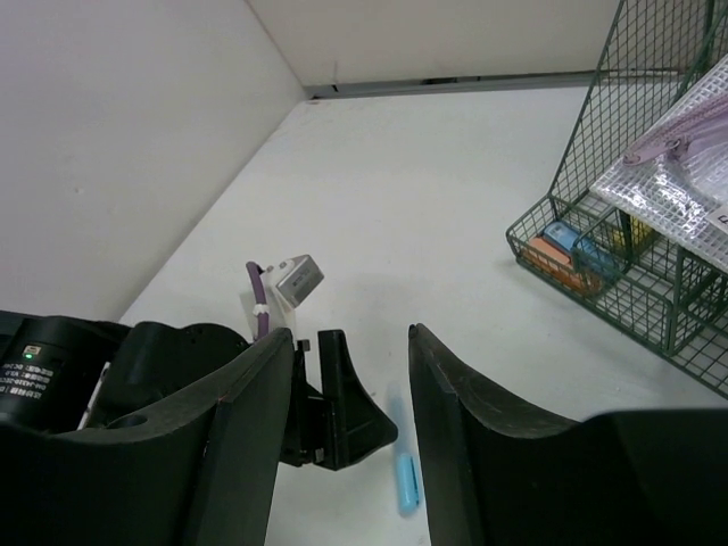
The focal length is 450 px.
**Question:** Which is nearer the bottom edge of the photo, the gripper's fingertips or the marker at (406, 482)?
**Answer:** The marker at (406, 482).

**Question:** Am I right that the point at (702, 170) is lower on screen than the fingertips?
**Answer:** No.

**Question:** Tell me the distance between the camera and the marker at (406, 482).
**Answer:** 38.5 centimetres.

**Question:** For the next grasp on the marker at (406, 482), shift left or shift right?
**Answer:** Right.

